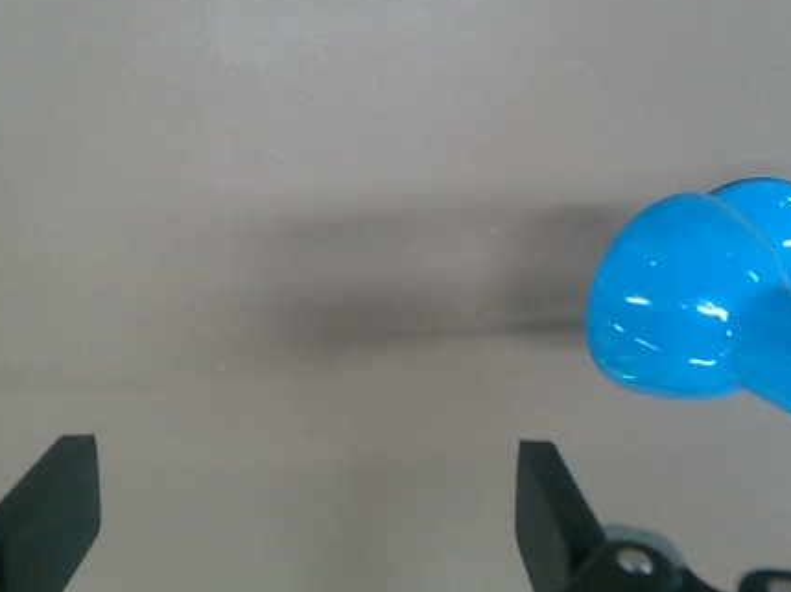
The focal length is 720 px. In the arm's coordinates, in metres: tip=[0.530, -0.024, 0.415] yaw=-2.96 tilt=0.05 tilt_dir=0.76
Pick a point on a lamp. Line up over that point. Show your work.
Lamp: at (743, 332)
Spot straight below the gripper: (365, 195)
Error right in the image ≈ 0.184 m
Error up in the image ≈ -0.031 m
Image right, in the arm's axes = (cos(yaw), sin(yaw)) = (cos(-2.96), sin(-2.96)) = (-0.984, -0.181)
Image up, in the arm's axes = (-sin(yaw), cos(yaw)) = (0.181, -0.984)
Move = error right · image right + error up · image up = 0.184 · (-0.984, -0.181) + (-0.031) · (0.181, -0.984) = (-0.187, -0.003) m
Target = tip + move = (0.530, -0.024) + (-0.187, -0.003) = (0.343, -0.027) m
Length of the move = √((-0.187)² + (-0.003)²) = 0.187 m
Lined up already (within 0.02 m)? 0.187 ≥ 0.02, so no
